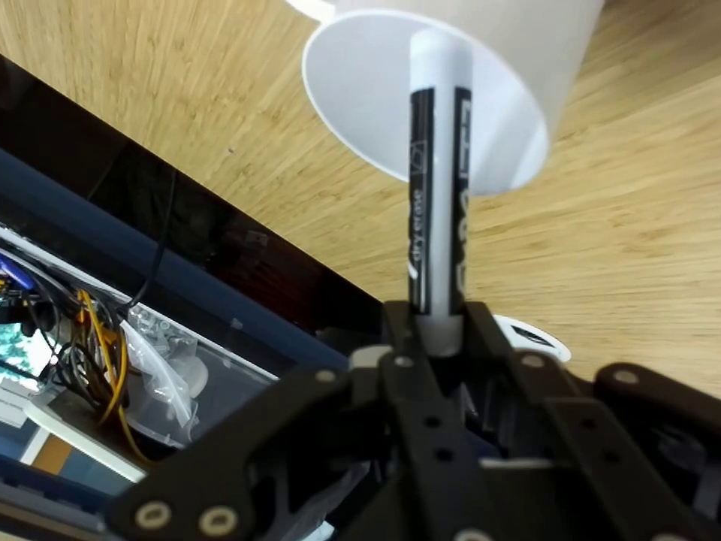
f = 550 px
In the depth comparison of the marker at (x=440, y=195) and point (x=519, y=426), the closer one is point (x=519, y=426).
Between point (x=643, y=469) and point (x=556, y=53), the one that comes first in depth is point (x=643, y=469).
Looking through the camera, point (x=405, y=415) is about 10 centimetres away.
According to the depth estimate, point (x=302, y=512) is 11 centimetres from the camera.
